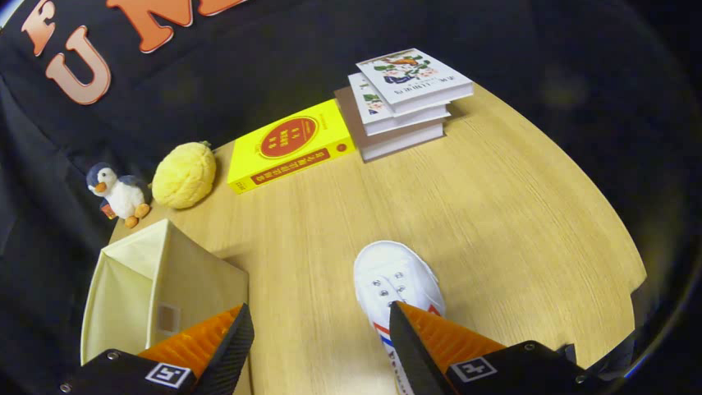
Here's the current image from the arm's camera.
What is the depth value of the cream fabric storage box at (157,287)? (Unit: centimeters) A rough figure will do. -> about 20 centimeters
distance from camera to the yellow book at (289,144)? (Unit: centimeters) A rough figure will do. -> about 53 centimeters
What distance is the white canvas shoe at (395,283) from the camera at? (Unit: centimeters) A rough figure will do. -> about 26 centimeters
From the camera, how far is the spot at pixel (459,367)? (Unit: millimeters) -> about 68 millimeters
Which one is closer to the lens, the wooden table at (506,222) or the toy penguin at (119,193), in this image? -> the wooden table
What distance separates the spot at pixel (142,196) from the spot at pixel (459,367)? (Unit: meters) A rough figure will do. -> about 0.83 meters
